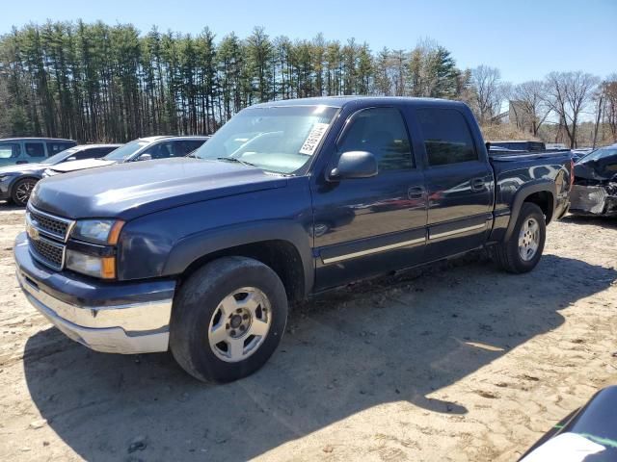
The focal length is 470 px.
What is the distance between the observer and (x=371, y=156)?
11.1 feet

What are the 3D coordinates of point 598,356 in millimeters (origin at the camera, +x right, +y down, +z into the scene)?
(2273, 987, 3656)

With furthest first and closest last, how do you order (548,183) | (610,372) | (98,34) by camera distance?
(98,34) → (548,183) → (610,372)

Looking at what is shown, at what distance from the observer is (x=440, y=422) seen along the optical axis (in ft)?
9.09

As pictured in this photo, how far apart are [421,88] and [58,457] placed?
193 ft

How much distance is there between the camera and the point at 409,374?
331 cm

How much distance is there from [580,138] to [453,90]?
3343cm

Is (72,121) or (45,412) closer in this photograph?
(45,412)

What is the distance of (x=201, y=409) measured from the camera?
2.85m

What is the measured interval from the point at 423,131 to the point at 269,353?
247 cm

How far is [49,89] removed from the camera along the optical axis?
51188 millimetres

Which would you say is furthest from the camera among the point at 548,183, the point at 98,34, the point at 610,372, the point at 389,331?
the point at 98,34

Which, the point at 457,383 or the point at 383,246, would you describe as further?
the point at 383,246

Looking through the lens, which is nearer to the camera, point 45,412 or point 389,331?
point 45,412

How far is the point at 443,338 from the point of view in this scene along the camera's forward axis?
3.92 m

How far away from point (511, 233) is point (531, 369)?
87.7 inches

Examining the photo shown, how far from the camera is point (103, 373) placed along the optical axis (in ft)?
10.7

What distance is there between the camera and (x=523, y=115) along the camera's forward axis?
75188 millimetres

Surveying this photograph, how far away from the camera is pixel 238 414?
281 centimetres

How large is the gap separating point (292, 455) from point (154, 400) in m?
1.02

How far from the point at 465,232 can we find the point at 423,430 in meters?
2.46

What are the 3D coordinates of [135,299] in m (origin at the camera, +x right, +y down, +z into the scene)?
(-0.98, 0.39, 2.63)

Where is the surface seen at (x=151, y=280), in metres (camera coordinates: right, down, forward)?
(-0.92, 0.29, 2.73)
